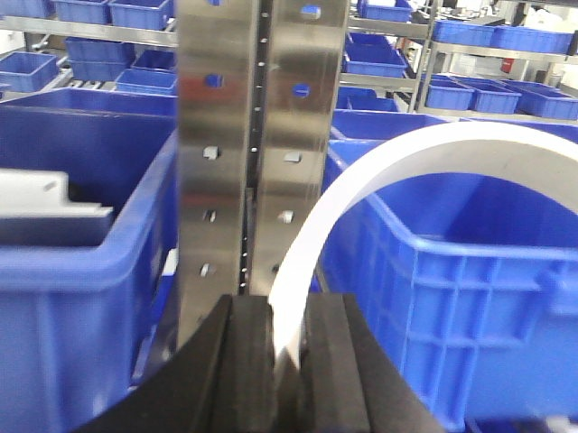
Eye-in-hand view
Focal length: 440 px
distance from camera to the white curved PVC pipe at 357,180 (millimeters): 141
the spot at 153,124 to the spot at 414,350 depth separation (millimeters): 335
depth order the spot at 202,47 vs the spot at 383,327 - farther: spot at 383,327
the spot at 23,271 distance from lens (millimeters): 236
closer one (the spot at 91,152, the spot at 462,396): spot at 462,396
